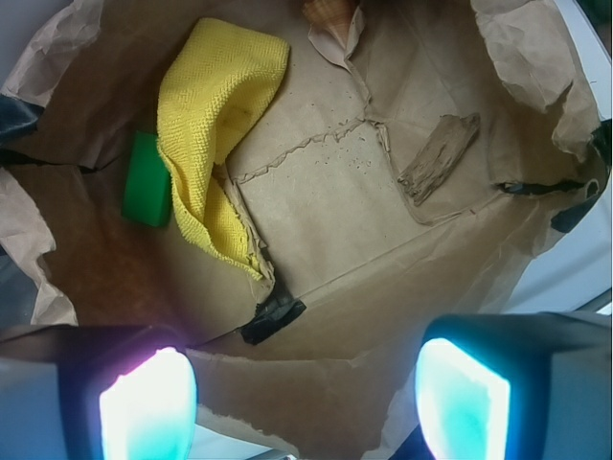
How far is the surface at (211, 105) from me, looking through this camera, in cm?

About 18 cm.

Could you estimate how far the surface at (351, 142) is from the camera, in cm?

About 22 cm.

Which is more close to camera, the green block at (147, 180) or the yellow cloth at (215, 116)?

The yellow cloth.

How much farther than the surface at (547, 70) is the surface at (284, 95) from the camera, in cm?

About 11 cm.

